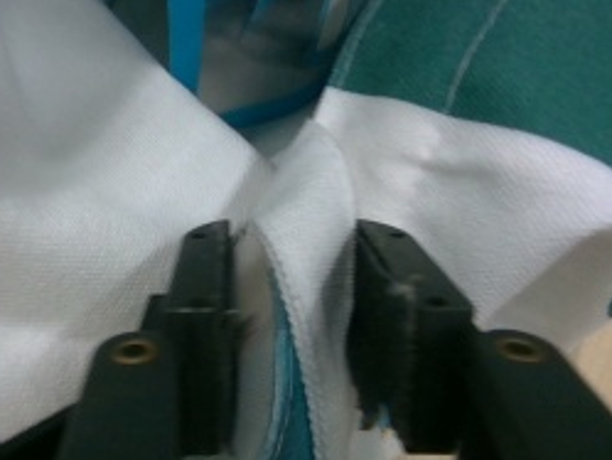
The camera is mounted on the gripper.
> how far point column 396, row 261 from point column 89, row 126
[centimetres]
9.7
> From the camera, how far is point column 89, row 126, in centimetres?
14.2
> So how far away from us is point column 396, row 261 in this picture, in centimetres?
9.0
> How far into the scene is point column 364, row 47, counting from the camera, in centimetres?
14.4
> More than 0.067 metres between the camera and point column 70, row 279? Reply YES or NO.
YES.
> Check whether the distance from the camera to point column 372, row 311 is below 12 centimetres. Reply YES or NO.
YES.
